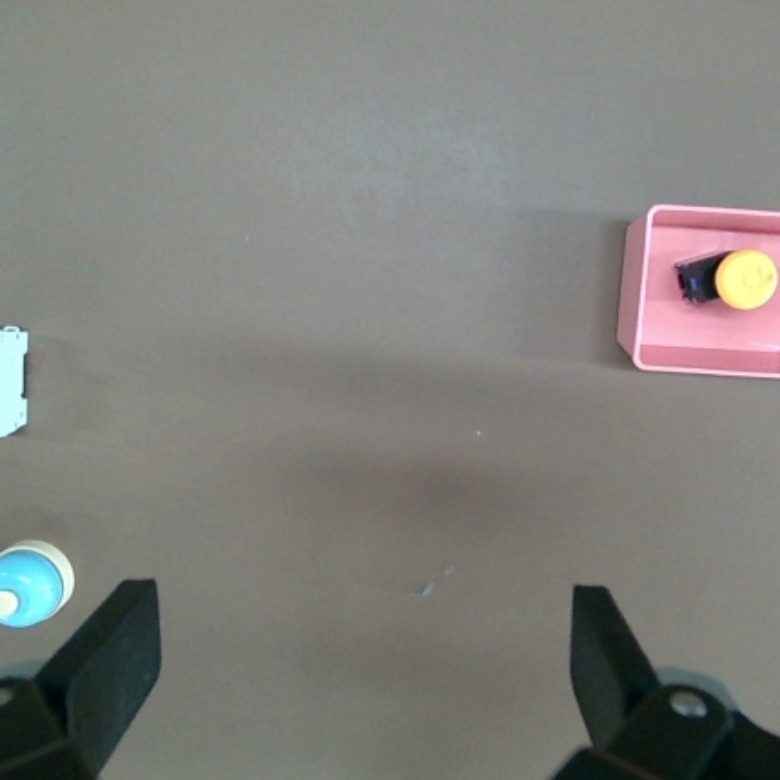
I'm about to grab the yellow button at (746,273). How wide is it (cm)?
4.0 cm
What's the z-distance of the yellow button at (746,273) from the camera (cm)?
44.6 cm
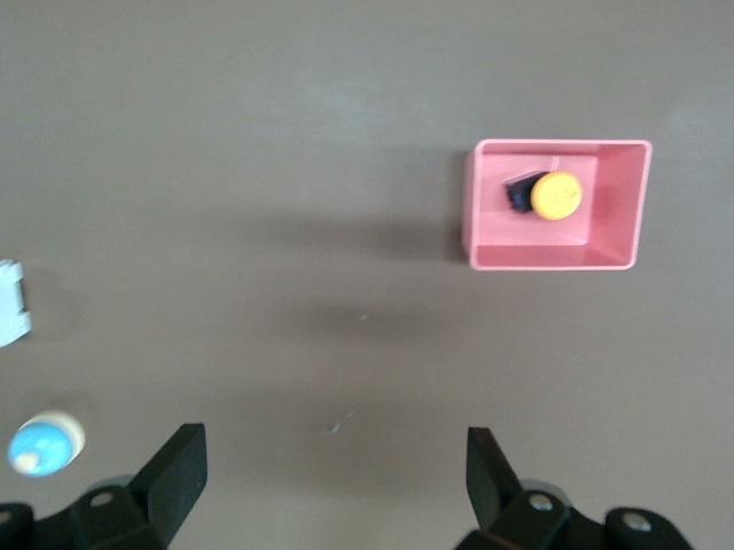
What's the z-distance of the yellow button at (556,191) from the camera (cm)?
35.7 cm
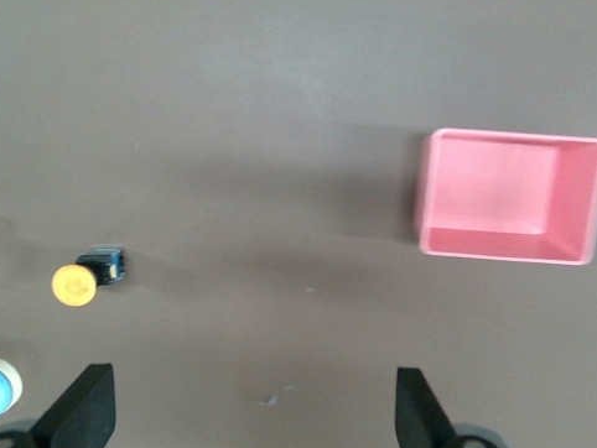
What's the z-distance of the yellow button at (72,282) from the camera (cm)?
42.9 cm
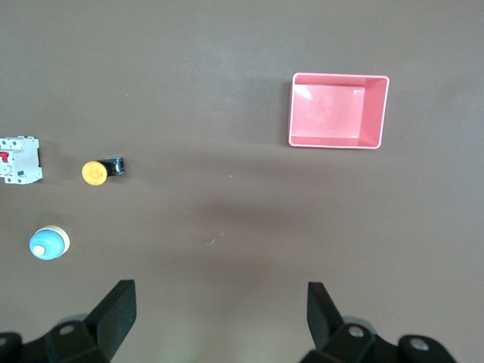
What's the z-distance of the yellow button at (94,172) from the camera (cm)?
46.1 cm
